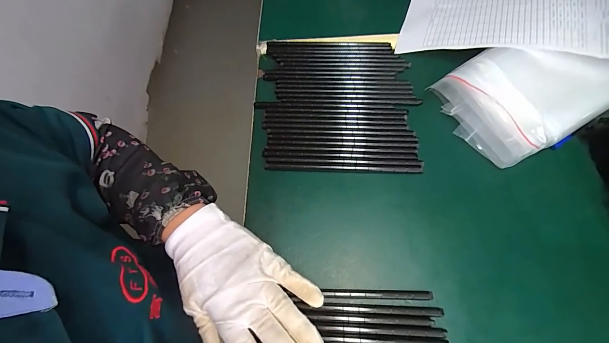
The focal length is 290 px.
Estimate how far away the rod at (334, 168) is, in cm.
32.4
